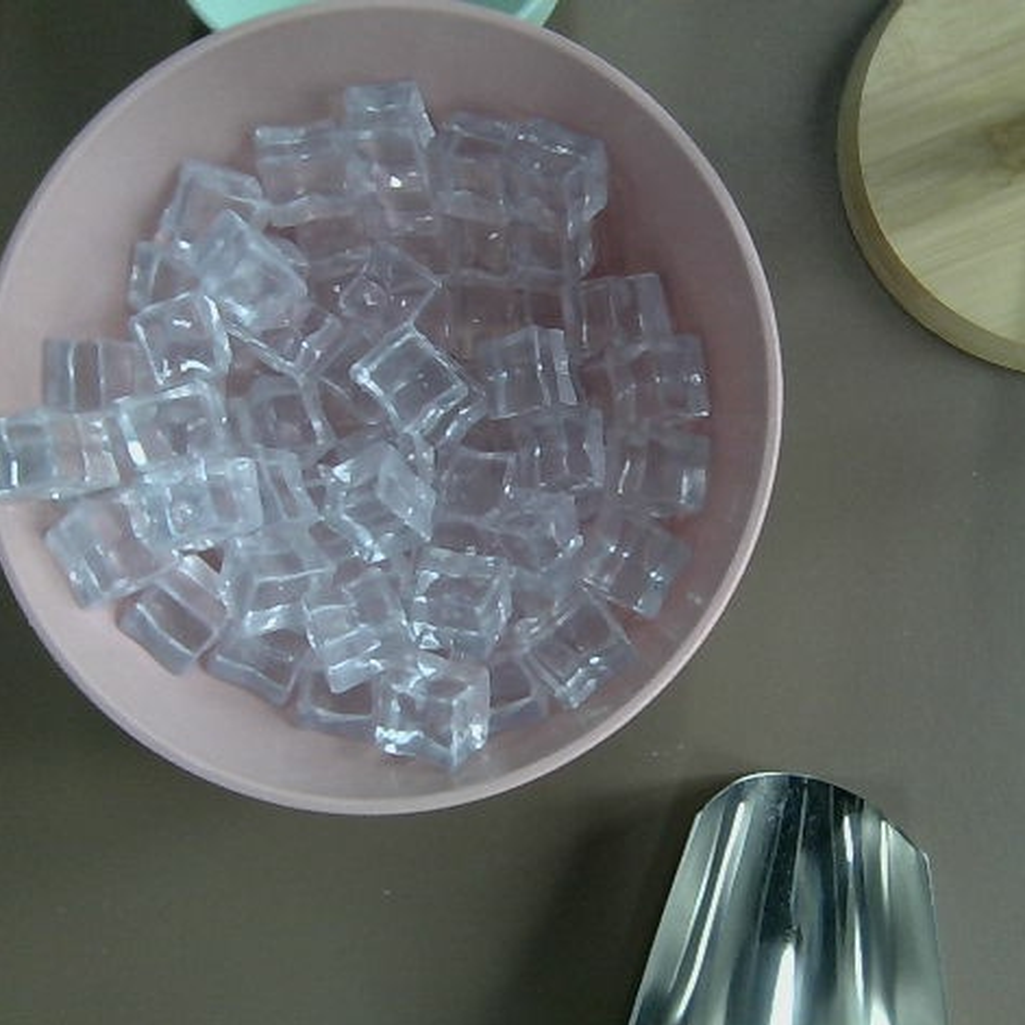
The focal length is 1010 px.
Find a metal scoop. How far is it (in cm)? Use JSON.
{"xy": [799, 925], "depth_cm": 30.4}
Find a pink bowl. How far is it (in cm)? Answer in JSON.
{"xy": [273, 70], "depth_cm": 26.8}
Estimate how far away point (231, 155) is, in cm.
28.8
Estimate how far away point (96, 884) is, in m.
0.345
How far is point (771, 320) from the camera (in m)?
0.238
